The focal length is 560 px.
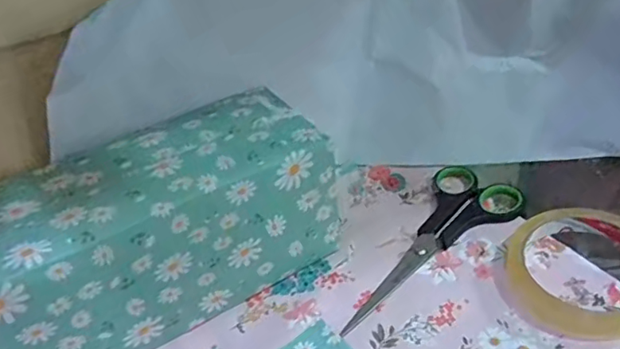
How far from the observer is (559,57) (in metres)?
0.39

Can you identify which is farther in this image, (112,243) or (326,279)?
(326,279)

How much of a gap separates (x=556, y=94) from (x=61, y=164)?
32.4cm

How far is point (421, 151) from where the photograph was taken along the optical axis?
0.42 m

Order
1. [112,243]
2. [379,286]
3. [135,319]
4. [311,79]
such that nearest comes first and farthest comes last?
[112,243] < [135,319] < [379,286] < [311,79]

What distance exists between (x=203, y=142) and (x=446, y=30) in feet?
0.64

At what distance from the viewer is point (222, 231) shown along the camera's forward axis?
0.967ft

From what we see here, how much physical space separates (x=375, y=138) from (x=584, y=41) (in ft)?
0.52

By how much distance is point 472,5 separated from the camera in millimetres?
389

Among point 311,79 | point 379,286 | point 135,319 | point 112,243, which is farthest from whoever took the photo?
point 311,79

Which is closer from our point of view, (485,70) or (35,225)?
(35,225)

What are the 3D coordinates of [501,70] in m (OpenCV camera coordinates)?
(0.140, -0.076, 0.403)

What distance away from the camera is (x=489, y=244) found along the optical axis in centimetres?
34.5

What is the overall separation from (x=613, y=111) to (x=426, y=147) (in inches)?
5.27

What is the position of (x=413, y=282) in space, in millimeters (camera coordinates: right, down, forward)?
(62, 65, 329)

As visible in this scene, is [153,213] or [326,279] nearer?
[153,213]

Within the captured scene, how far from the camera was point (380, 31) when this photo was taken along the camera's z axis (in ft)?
1.30

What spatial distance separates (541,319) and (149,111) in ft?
0.82

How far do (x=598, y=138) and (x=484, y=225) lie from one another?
0.389 ft

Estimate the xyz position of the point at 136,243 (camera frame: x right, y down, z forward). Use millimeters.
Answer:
(-81, 33, 271)

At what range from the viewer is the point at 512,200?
0.37m

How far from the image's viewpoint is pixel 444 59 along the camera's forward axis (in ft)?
1.33

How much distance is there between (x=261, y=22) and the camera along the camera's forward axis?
36.4 cm
